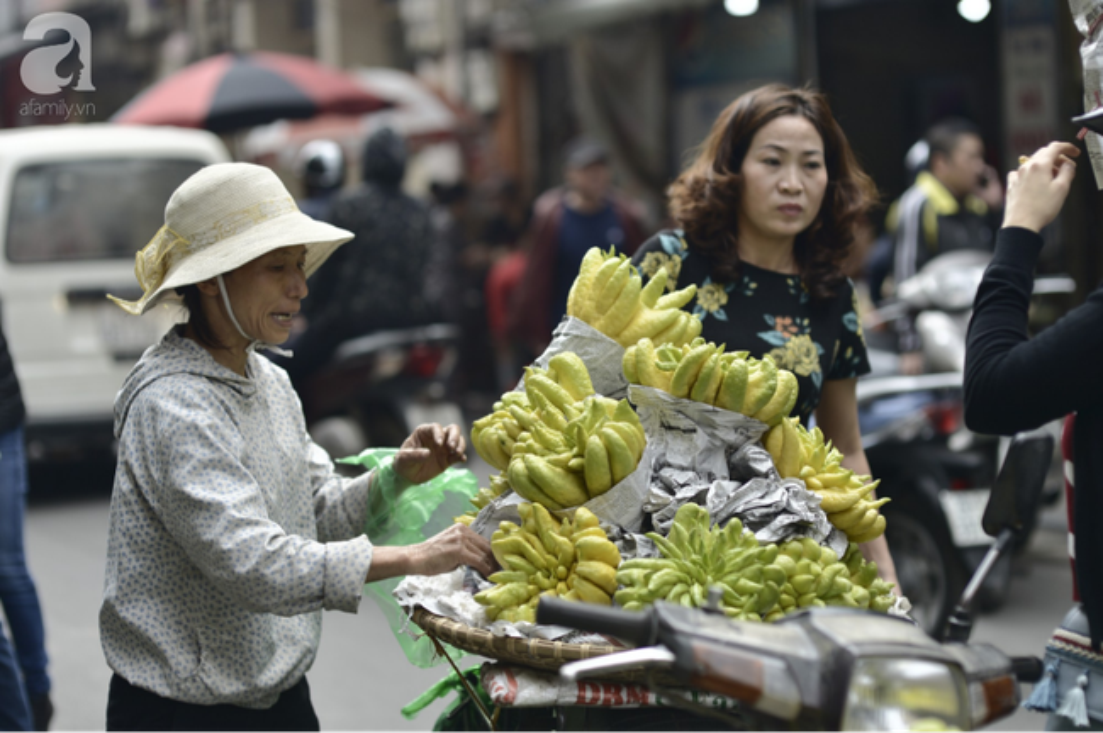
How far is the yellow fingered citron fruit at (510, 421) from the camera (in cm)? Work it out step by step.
Edges: (477, 450), (583, 363)
Physical size ≈ 26.4 cm
Apparent size = √((583 − 477)² + (450 − 363)²) = 137 px
Focal length ≈ 2430 px
Distance = focal length × physical size ÷ apparent size = 2430 × 26.4 ÷ 137 = 468.3 cm
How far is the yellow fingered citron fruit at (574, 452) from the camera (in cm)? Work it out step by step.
Edges: (512, 447), (644, 447)
Physical size ≈ 23.3 cm
Apparent size = 644 − 512 = 132 px
Distance = focal length × physical size ÷ apparent size = 2430 × 23.3 ÷ 132 = 428.9 cm
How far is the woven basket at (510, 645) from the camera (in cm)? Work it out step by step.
Edges: (405, 608), (621, 648)
Physical size ≈ 36.0 cm
Apparent size = √((621 − 405)² + (648 − 608)²) = 220 px
Distance = focal length × physical size ÷ apparent size = 2430 × 36.0 ÷ 220 = 397.6 cm
